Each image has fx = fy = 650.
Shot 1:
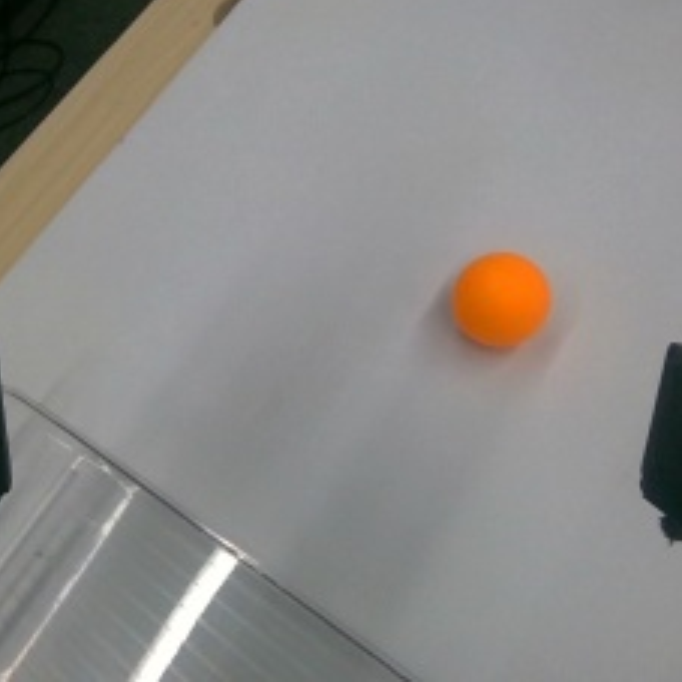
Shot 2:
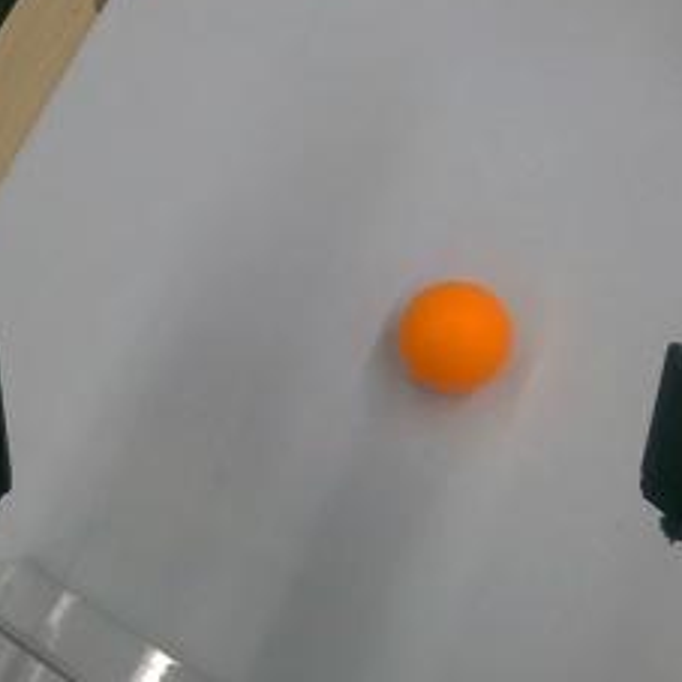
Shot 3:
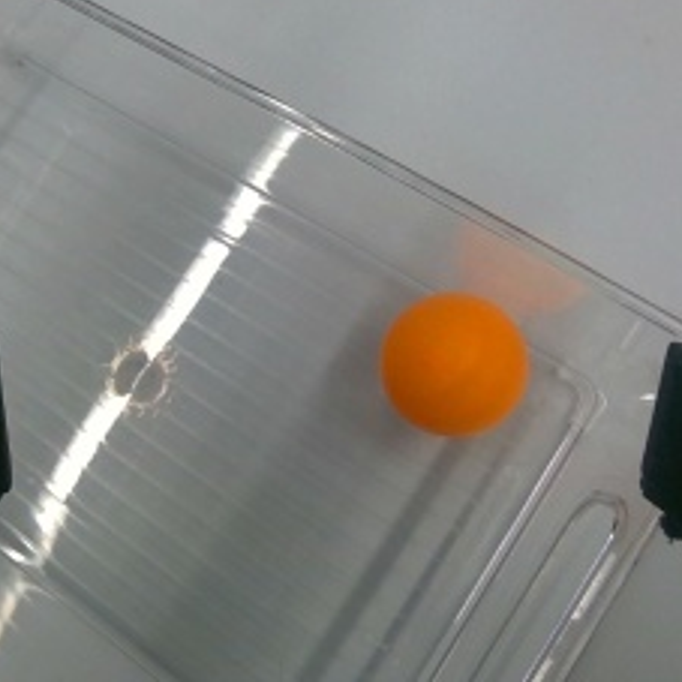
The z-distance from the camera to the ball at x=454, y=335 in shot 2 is 9 inches.
